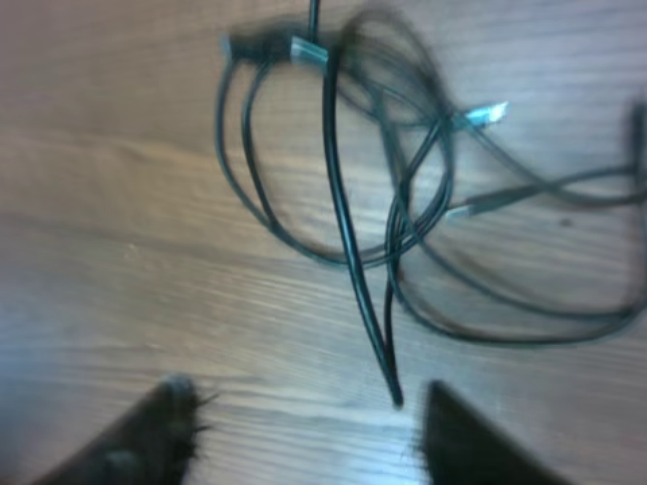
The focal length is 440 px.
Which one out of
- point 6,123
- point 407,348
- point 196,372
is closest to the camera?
point 407,348

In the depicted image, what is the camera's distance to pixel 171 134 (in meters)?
0.325

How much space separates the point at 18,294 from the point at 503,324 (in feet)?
1.352

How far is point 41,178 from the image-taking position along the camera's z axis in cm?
37.0

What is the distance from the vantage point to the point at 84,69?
1.129 ft

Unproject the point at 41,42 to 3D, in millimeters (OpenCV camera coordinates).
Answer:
(-235, -167, 355)

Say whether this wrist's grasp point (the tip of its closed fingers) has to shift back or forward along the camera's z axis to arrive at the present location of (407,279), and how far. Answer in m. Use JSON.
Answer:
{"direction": "forward", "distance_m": 0.189}

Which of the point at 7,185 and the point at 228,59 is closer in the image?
the point at 228,59

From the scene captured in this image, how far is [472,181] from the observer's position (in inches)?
10.43

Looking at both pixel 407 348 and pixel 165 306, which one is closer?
pixel 407 348

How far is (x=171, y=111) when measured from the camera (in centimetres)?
32.3

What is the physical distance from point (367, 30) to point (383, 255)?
143 millimetres

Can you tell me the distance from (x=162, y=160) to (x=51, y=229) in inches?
5.18

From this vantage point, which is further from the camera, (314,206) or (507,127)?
(314,206)

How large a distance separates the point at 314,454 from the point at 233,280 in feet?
0.461

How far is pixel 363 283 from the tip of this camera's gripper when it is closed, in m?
0.198

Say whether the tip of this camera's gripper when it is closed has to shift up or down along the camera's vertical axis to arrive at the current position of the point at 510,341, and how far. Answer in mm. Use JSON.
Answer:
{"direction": "down", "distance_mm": 26}

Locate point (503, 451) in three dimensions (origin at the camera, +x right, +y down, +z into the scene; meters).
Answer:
(0.026, 0.030, 0.064)

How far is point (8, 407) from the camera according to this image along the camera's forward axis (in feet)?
1.372

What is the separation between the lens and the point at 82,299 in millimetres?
371

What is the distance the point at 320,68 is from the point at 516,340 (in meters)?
0.212

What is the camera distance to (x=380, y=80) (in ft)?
0.900

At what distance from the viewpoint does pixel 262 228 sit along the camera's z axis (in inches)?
12.26

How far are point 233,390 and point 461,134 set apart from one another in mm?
245

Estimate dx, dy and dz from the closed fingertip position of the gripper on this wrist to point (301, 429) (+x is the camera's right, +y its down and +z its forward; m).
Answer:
(-0.014, 0.103, 0.226)

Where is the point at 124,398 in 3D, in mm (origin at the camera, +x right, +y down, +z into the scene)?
(-170, 133, 370)

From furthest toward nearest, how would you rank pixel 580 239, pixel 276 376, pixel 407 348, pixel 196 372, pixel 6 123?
pixel 6 123 → pixel 196 372 → pixel 276 376 → pixel 407 348 → pixel 580 239
